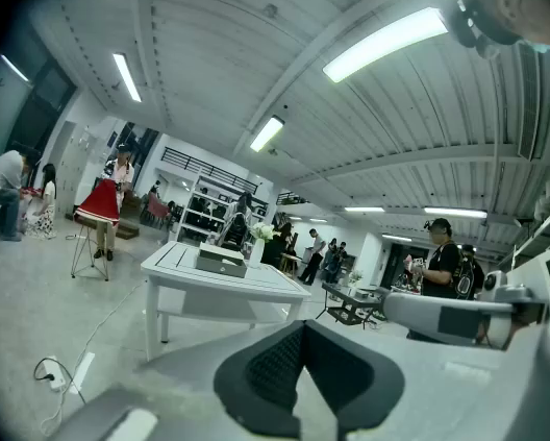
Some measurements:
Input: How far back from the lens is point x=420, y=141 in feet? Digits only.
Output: 5.0
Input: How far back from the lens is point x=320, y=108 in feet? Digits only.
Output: 6.3
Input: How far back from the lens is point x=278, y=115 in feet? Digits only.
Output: 7.7
